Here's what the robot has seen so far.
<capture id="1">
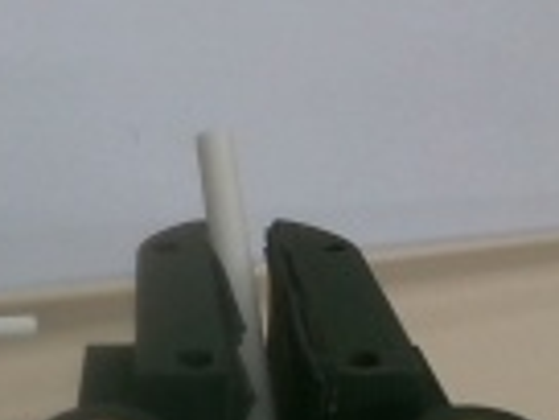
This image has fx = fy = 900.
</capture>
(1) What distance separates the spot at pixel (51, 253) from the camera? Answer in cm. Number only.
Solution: 19.8
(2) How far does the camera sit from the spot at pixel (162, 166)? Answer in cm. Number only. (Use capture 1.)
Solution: 23.3
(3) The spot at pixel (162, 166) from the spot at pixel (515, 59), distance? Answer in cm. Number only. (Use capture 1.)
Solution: 18.9
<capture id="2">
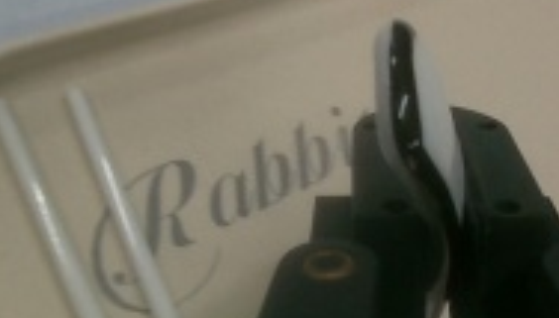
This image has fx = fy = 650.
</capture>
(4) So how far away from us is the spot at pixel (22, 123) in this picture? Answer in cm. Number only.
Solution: 15.3
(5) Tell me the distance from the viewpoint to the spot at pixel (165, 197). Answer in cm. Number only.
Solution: 16.1
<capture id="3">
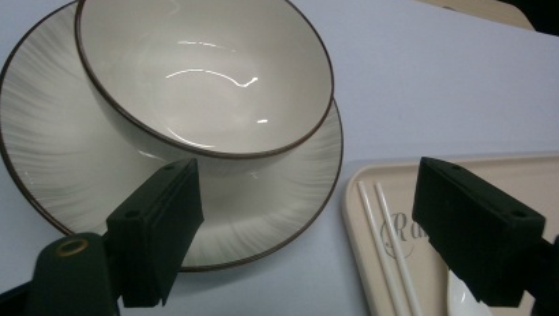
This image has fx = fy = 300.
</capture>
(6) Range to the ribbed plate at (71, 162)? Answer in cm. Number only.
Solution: 14.6
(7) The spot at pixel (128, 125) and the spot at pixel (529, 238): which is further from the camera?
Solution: spot at pixel (128, 125)
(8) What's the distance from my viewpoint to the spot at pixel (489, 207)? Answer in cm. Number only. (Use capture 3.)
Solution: 7.0
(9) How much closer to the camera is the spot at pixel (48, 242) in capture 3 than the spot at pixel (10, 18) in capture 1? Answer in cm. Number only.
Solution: 9.5
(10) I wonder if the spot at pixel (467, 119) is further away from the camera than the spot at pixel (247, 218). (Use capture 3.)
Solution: yep
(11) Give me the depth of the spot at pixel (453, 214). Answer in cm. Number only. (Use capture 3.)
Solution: 8.1
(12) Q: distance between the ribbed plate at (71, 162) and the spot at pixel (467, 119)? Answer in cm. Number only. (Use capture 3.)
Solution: 35.1
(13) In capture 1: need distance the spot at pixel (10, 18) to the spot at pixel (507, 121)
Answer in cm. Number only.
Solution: 18.6
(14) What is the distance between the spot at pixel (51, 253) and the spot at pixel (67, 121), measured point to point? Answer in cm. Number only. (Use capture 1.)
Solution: 4.2
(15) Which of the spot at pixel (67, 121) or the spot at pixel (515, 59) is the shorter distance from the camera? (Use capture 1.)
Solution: spot at pixel (67, 121)
